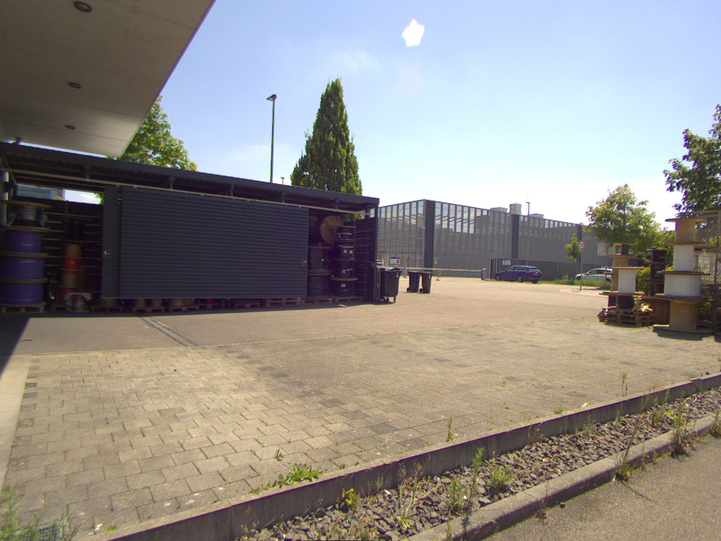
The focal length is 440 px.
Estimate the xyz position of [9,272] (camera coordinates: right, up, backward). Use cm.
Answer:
(-821, -5, -1006)

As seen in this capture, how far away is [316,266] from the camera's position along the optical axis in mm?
14805

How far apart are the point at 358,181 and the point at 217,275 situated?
10408 millimetres

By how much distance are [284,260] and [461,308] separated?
5533 millimetres

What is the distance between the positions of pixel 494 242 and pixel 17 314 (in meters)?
59.3

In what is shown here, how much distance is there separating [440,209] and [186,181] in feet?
151

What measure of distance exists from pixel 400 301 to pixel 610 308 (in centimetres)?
616

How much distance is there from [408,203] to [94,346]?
52.1 m

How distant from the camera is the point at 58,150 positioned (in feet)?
33.4

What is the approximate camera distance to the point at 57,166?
38.4 feet

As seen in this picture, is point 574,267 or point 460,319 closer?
point 460,319

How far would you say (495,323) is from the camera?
10.5 metres

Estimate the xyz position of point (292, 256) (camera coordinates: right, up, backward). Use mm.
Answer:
(-2119, 411, -13741)

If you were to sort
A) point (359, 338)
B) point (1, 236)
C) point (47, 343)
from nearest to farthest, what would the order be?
point (47, 343) < point (359, 338) < point (1, 236)

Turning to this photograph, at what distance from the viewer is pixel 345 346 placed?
6.97 m

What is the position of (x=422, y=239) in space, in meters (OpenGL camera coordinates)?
(7.48, 3.66, -54.62)

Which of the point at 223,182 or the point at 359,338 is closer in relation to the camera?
the point at 359,338

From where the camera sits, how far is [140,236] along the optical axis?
1118 centimetres

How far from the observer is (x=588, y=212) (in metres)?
32.0

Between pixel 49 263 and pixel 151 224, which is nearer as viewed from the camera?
pixel 151 224

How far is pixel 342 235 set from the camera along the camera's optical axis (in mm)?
15280

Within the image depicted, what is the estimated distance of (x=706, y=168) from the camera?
20.4 m

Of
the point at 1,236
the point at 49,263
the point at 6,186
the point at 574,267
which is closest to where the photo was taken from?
the point at 1,236
